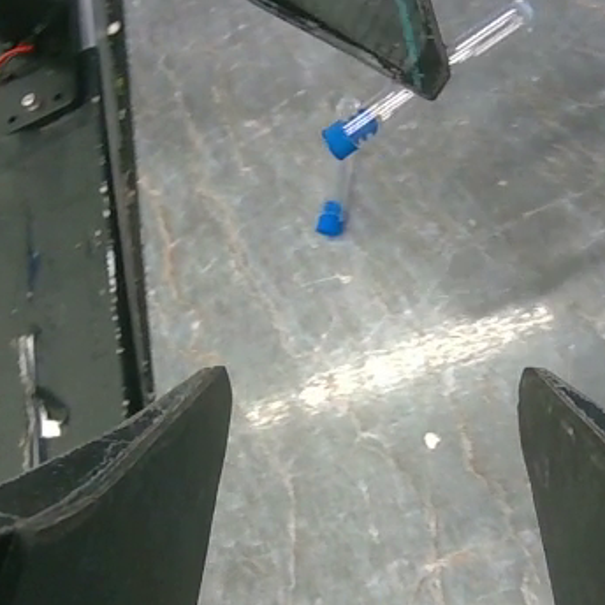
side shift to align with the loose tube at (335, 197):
2.3 centimeters to the left.
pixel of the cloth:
No cloth in view.
